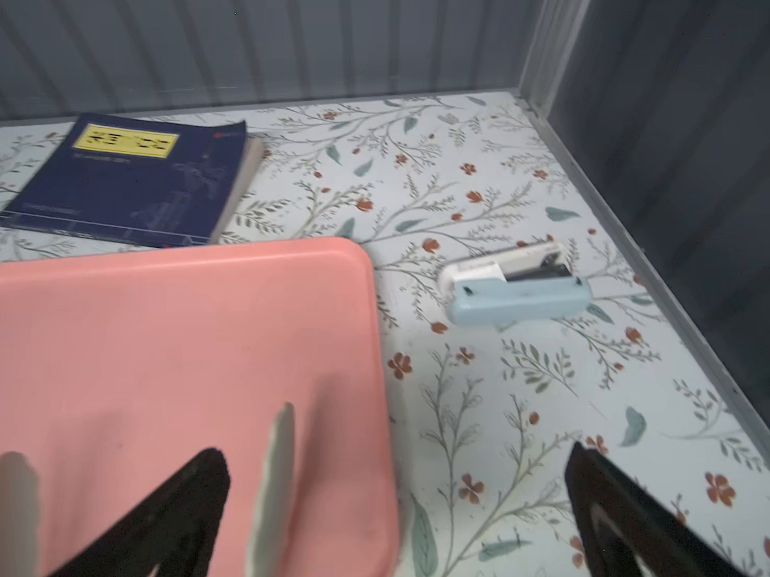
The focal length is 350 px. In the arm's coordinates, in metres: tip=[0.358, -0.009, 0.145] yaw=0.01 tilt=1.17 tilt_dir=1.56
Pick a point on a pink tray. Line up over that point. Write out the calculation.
Pink tray: pixel (108, 363)
Where the gripper would land: (395, 528)
Error right in the image ≈ -0.187 m
Error up in the image ≈ 0.080 m
Image right, in the arm's axes = (cos(yaw), sin(yaw)) = (cos(0.01), sin(0.01)) = (1.000, 0.010)
Image up, in the arm's axes = (-sin(yaw), cos(yaw)) = (-0.010, 1.000)
Move = error right × image right + error up × image up = -0.187 × (1.000, 0.010) + 0.080 × (-0.010, 1.000) = (-0.188, 0.078) m
New position = tip + move = (0.358, -0.009) + (-0.188, 0.078) = (0.170, 0.069) m
Length of the move = √((-0.188)² + 0.078²) = 0.204 m
Lined up already (within 0.02 m)? 0.204 ≥ 0.02, so no
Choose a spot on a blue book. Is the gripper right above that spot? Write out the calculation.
Blue book: pixel (136, 182)
Where the gripper would land: (395, 528)
Error right in the image ≈ -0.236 m
Error up in the image ≈ 0.232 m
Image right, in the arm's axes = (cos(yaw), sin(yaw)) = (cos(0.01), sin(0.01)) = (1.000, 0.010)
Image up, in the arm's axes = (-sin(yaw), cos(yaw)) = (-0.010, 1.000)
Move = error right × image right + error up × image up = -0.236 × (1.000, 0.010) + 0.232 × (-0.010, 1.000) = (-0.238, 0.230) m
New position = tip + move = (0.358, -0.009) + (-0.238, 0.230) = (0.120, 0.221) m
Length of the move = √((-0.238)² + 0.230²) = 0.331 m
Lined up (within 0.02 m)? 0.331 ≥ 0.02, so no
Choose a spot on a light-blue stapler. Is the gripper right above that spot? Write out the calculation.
Light-blue stapler: pixel (515, 284)
Where the gripper would land: (395, 528)
Error right in the image ≈ 0.080 m
Error up in the image ≈ 0.130 m
Image right, in the arm's axes = (cos(yaw), sin(yaw)) = (cos(0.01), sin(0.01)) = (1.000, 0.010)
Image up, in the arm's axes = (-sin(yaw), cos(yaw)) = (-0.010, 1.000)
Move = error right × image right + error up × image up = 0.080 × (1.000, 0.010) + 0.130 × (-0.010, 1.000) = (0.079, 0.131) m
New position = tip + move = (0.358, -0.009) + (0.079, 0.131) = (0.437, 0.122) m
Length of the move = √(0.079² + 0.131²) = 0.153 m
Lined up (within 0.02 m)? 0.153 ≥ 0.02, so no
